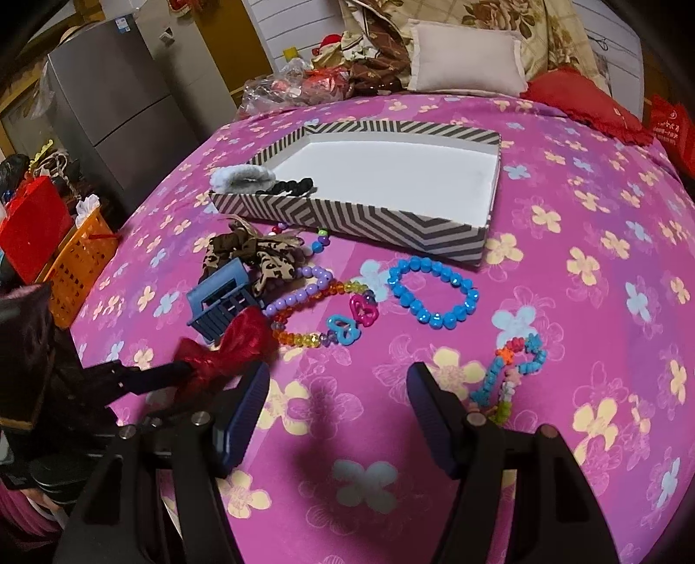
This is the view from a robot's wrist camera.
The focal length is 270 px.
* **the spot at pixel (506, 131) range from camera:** 313 mm
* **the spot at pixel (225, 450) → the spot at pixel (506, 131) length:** 521 mm
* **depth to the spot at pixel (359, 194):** 279 mm
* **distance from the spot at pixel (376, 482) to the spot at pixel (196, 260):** 314 mm
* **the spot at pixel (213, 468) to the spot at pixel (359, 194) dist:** 281 mm
